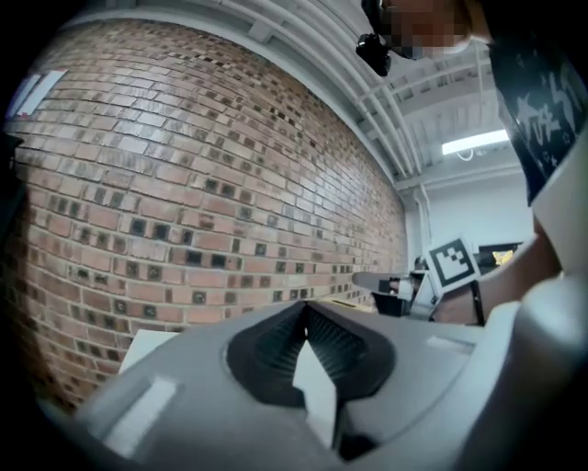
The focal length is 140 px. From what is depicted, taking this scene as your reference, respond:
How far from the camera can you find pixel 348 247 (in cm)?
84.1

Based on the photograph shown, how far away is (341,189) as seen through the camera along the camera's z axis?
0.856 metres

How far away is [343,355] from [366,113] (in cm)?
169.6

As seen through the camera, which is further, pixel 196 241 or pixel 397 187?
pixel 397 187

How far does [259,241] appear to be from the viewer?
1.579ft

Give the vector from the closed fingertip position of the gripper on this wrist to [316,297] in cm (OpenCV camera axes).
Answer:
(7.7, 25.7, 51.7)

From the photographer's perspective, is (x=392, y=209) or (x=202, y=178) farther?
(x=392, y=209)

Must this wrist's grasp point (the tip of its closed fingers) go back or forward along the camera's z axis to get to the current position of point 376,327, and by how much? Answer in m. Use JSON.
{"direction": "back", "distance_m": 0.049}

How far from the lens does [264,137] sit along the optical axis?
0.525 m

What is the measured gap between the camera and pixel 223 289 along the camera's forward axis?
15.16 inches

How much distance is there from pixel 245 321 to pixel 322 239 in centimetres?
64.0

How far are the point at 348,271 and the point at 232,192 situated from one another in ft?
2.503

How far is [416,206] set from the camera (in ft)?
7.477

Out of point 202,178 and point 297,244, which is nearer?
point 202,178

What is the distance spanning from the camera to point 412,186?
1823mm

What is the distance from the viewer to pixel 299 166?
25.22 inches

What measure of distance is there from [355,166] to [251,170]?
918 mm

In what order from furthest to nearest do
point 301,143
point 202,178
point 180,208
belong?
point 301,143
point 202,178
point 180,208

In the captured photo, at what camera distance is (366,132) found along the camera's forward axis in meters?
1.384

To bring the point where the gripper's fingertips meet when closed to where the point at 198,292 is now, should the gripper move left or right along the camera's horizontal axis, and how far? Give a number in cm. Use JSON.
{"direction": "left", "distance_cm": 30.2}

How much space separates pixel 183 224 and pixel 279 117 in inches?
26.31

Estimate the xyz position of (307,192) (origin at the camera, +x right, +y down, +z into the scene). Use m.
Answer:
(0.041, -0.196, 0.655)

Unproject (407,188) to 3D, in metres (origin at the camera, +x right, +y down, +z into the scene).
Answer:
(1.850, -0.766, 1.946)

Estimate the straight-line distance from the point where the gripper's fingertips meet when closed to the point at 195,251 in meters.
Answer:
0.389

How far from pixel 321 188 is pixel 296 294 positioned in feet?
1.806

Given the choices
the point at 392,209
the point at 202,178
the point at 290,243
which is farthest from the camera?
the point at 392,209

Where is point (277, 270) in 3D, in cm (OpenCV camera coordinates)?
(-8.3, 14.4, 51.3)
